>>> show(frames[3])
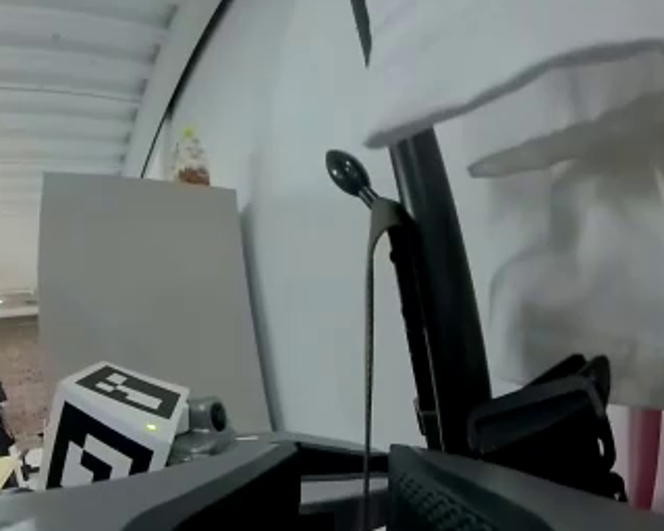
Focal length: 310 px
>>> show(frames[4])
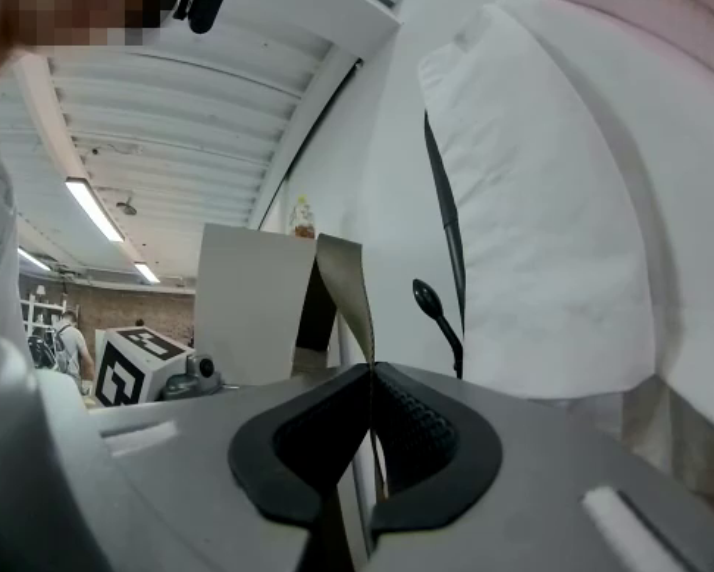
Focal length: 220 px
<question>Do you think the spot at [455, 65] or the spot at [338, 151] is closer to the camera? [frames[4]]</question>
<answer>The spot at [455, 65]</answer>
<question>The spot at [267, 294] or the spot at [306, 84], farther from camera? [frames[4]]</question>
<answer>The spot at [306, 84]</answer>
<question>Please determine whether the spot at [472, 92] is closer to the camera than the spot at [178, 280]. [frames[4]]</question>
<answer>Yes</answer>
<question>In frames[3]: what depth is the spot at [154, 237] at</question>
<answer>56.9 cm</answer>
